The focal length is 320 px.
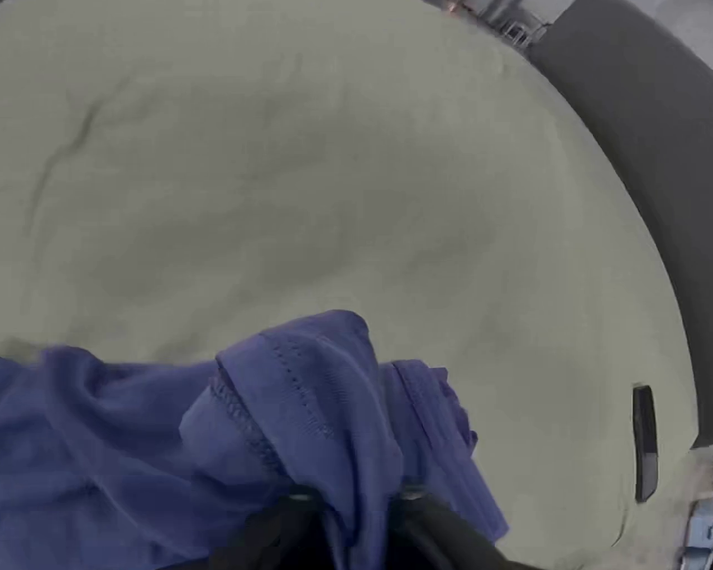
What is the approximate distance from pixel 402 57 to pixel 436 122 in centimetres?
16.5

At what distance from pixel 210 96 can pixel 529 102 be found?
0.60 metres

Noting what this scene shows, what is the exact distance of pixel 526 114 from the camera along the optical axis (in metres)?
0.48

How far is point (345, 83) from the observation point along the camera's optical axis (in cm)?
30.0

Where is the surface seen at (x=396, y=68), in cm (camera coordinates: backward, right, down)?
(-36.2, 5.3, -29.0)

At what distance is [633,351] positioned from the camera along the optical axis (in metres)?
0.32

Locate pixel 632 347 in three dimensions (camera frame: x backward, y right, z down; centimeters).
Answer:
(-32.3, 38.1, 6.9)

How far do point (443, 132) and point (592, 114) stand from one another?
902mm

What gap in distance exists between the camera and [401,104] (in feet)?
1.04

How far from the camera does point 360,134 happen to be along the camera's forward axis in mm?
272

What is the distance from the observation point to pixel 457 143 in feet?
1.05

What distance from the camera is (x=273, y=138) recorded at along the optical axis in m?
0.24

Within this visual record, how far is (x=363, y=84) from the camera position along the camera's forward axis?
1.019ft

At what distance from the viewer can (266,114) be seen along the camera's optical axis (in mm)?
250

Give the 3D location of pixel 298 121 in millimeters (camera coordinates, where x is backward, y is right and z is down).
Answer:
(-257, -49, -145)
